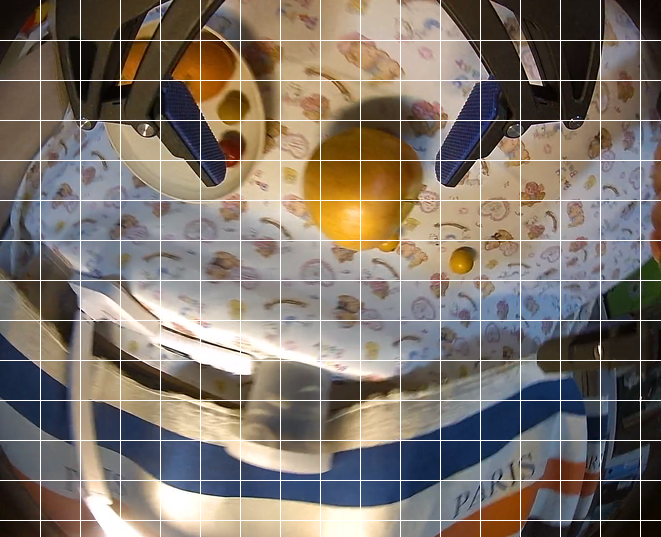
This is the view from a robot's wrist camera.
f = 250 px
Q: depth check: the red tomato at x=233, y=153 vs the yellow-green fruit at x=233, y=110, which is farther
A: the red tomato
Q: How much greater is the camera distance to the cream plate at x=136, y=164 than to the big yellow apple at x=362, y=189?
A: 69 mm
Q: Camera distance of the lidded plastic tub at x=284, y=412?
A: 196 mm
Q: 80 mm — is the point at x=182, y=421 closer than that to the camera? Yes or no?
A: no
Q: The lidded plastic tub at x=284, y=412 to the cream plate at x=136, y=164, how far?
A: 302 mm
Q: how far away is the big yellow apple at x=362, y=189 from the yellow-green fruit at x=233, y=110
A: 119 mm
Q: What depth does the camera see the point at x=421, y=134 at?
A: 173 mm
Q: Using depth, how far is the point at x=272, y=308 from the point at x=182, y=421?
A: 159 mm
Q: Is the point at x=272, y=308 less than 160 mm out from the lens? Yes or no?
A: no
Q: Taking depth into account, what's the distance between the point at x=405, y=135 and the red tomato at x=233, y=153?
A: 143 mm
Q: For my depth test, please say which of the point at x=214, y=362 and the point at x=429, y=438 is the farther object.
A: the point at x=214, y=362
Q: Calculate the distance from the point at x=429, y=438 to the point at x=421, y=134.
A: 263 mm
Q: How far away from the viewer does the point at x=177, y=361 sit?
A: 263 mm
